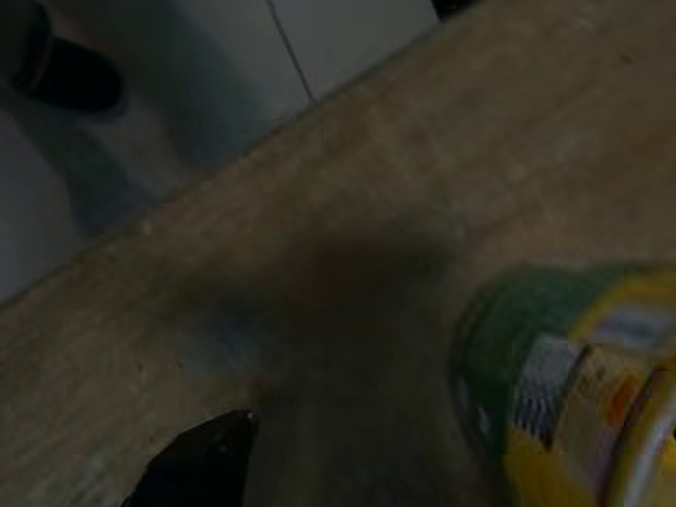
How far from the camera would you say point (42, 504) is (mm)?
Approximately 192 mm

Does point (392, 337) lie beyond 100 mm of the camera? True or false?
True

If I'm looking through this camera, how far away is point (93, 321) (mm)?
Approximately 184 mm

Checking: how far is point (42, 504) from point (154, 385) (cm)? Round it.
Approximately 4 cm

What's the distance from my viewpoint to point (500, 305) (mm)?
Approximately 187 mm

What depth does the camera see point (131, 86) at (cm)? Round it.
Approximately 79 cm

